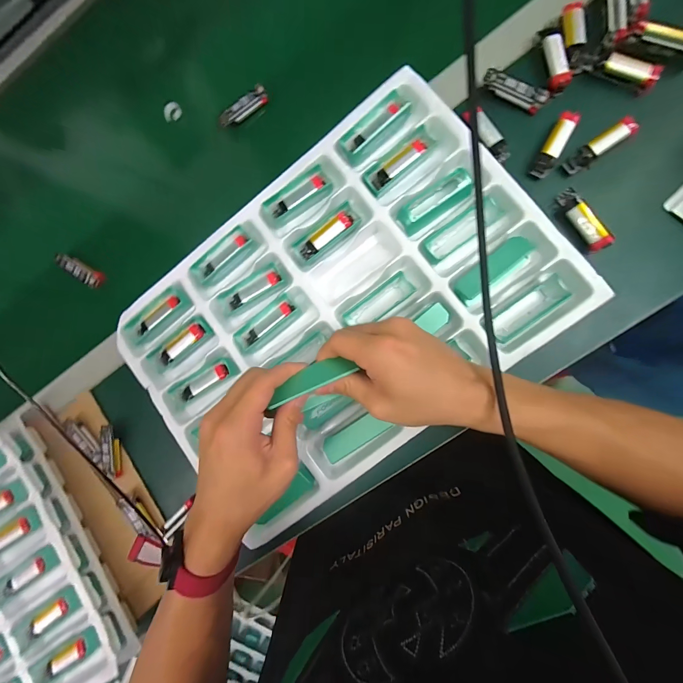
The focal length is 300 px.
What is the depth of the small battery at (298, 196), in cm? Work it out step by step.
Edge pixels: (272, 213), (324, 177)
True size ≈ 7.3 cm
Size in pixels = √((324 − 272)² + (213 − 177)²) = 63 px
Depth = focal length × true size / size in pixels = 300 × 7.3 / 63 = 34.8 cm
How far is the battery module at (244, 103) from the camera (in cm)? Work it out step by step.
Edge pixels: (221, 125), (266, 91)
True size ≈ 6.9 cm
Size in pixels = √((266 − 221)² + (125 − 91)²) = 56 px
Depth = focal length × true size / size in pixels = 300 × 6.9 / 56 = 37.0 cm
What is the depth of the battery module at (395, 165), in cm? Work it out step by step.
Edge pixels: (371, 185), (424, 141)
True size ≈ 7.4 cm
Size in pixels = √((424 − 371)² + (185 − 141)²) = 69 px
Depth = focal length × true size / size in pixels = 300 × 7.4 / 69 = 32.2 cm
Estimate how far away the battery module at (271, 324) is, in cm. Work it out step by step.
Edge pixels: (245, 342), (291, 304)
True size ≈ 6.9 cm
Size in pixels = √((291 − 245)² + (342 − 304)²) = 60 px
Depth = focal length × true size / size in pixels = 300 × 6.9 / 60 = 34.5 cm
